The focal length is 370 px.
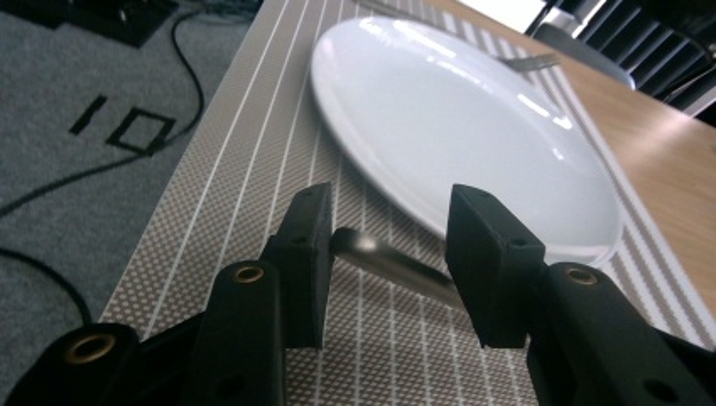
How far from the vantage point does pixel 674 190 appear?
320 mm

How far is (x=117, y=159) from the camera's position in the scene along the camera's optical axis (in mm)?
840

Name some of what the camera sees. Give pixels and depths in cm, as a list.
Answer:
- knife (397,263): 11.0 cm
- plate (456,109): 25.0 cm
- placemat (254,170): 15.8 cm

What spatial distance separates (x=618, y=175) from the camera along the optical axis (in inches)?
11.56

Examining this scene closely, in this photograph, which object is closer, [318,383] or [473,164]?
[318,383]

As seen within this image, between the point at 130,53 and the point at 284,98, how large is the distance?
1128 mm

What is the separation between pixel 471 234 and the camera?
0.089 meters

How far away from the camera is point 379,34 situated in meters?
0.247

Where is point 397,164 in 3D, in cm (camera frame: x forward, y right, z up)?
(19.0, 2.0, 2.0)

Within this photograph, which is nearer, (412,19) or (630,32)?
(412,19)

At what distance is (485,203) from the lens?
0.091 metres

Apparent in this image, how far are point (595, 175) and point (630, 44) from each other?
226.9 centimetres

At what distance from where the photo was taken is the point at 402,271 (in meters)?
0.112

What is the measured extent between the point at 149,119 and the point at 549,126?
0.969 meters

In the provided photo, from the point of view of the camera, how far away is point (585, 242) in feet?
0.618

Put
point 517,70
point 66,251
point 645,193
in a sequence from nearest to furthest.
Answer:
point 645,193, point 517,70, point 66,251

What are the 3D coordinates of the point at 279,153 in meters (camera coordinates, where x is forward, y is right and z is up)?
(0.170, -0.036, 0.023)

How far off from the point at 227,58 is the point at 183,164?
1.213 meters
